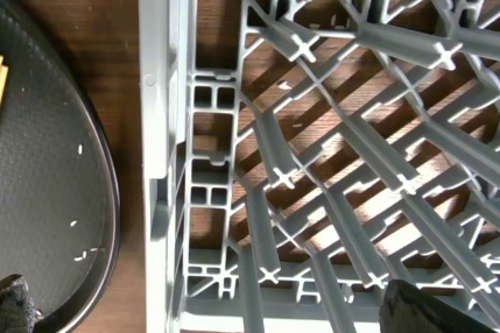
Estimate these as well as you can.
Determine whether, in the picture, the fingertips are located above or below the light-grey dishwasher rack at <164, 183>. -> Below.
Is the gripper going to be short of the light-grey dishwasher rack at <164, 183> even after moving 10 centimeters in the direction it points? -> No.
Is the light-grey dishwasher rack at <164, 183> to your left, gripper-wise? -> Yes.
